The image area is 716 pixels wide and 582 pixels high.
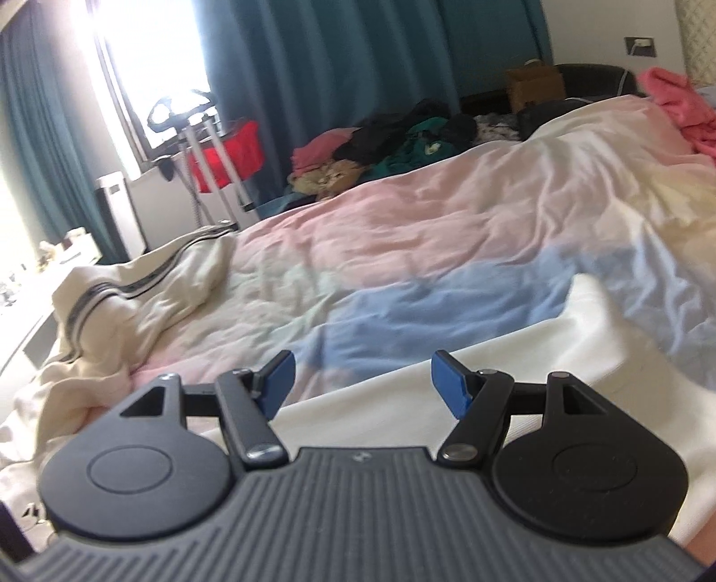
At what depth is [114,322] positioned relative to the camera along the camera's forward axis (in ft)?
1.267

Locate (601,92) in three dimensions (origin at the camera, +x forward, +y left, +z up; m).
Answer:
(1.035, -1.059, 0.856)

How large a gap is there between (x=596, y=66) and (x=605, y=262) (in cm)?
149.4

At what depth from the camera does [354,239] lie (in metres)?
0.462

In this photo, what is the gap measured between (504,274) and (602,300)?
4.78 inches

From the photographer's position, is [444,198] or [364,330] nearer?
[364,330]

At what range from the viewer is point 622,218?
0.326 meters

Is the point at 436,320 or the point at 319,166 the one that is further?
the point at 319,166

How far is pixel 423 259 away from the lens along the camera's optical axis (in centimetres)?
38.5

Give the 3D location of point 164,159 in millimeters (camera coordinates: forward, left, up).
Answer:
(1609, 1184, 725)

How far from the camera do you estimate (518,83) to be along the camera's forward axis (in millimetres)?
1131

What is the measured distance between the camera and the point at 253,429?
0.213ft

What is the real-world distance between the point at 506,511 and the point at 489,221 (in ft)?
1.321

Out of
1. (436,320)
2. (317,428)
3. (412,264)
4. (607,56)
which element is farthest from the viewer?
(607,56)

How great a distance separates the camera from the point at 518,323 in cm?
27.5

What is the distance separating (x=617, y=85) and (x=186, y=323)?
1.734 meters

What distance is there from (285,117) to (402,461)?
1.673 metres

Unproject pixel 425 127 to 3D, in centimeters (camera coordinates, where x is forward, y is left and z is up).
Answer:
(116.3, -22.8, 59.0)

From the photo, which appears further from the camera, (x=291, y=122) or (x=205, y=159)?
(x=291, y=122)

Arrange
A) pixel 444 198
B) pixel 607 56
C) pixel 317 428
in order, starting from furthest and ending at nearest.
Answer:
pixel 607 56, pixel 444 198, pixel 317 428

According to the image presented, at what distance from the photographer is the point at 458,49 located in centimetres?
129.0

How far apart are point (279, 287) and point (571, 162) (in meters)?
0.489

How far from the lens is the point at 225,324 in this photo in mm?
413
